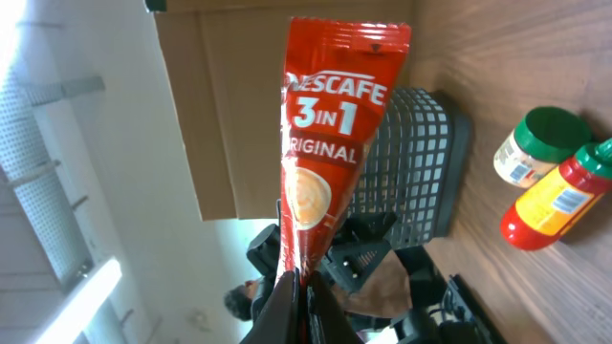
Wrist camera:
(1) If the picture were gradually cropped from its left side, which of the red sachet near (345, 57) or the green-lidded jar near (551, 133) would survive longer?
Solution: The green-lidded jar
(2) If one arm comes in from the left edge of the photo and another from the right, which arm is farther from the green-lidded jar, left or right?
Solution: Left
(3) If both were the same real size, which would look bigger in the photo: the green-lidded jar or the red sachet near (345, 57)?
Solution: The red sachet
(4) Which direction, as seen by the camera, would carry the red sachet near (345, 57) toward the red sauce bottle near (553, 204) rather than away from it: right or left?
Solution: Right
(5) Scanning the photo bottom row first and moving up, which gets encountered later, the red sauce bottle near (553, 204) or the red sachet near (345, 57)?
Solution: The red sachet
